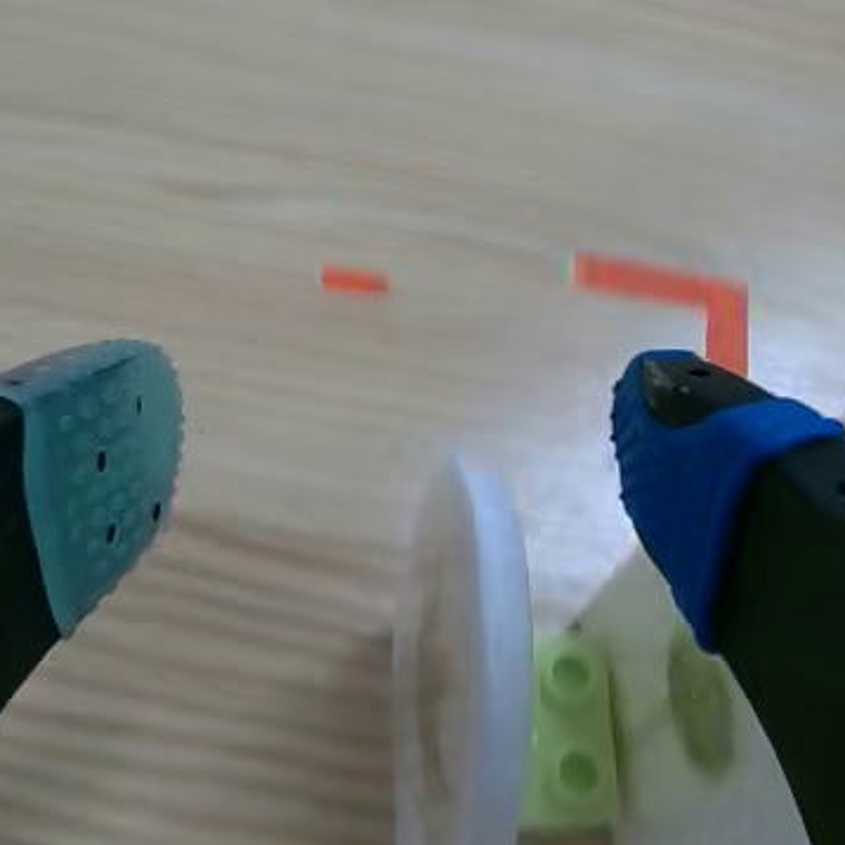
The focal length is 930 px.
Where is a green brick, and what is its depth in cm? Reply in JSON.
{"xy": [574, 737], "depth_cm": 16.9}
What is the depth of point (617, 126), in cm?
25.6
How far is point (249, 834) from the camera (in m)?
0.167
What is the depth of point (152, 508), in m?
0.137
